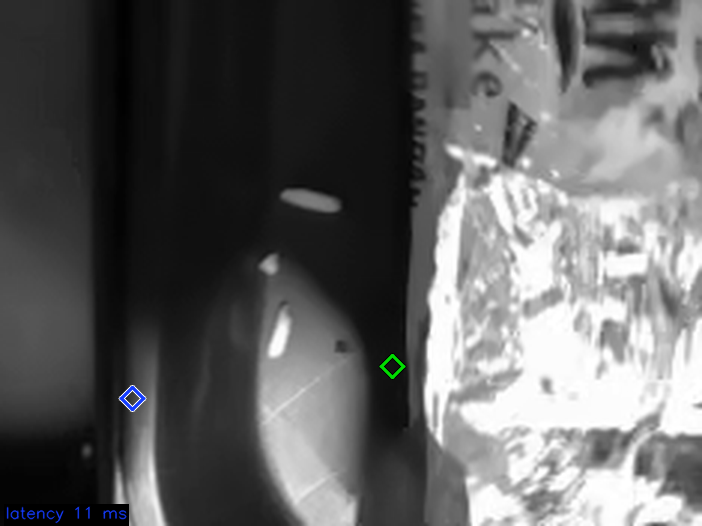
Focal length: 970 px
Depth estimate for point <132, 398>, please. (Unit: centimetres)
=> 12.6 cm
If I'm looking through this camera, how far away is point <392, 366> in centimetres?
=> 13.1 cm
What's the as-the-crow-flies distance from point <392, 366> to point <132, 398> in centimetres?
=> 3.4 cm
